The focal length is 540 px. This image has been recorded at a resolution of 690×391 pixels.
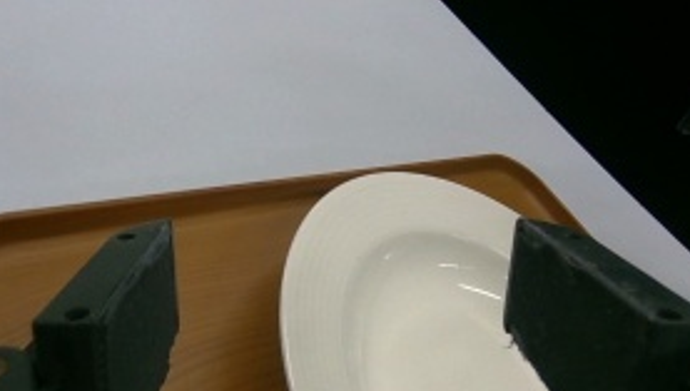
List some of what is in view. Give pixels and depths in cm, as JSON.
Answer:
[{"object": "white sheet", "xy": [145, 56], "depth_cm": 29.4}, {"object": "white plate", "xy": [419, 339], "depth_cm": 24.2}, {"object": "brown wooden tray", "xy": [18, 255], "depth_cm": 17.5}]

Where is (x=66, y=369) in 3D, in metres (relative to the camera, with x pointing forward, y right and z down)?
(0.063, -0.035, 0.022)

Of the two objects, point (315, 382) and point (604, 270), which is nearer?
point (604, 270)

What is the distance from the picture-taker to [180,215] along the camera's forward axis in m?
0.224

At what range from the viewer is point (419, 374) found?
0.230m

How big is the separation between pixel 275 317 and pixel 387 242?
6.1 centimetres

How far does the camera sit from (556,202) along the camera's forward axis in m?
0.400

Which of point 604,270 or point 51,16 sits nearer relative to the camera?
point 604,270

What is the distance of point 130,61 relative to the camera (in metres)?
0.284

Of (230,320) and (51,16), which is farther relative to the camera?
(51,16)

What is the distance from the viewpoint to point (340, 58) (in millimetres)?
422

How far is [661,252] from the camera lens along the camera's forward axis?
0.477 m

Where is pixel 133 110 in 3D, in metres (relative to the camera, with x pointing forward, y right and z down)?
(0.260, -0.105, -0.042)

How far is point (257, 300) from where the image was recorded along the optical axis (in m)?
0.217

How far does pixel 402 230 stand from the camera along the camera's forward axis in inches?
9.92

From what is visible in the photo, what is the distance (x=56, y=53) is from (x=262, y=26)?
0.166 meters

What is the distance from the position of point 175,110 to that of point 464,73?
340mm

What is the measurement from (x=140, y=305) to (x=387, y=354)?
0.542ft
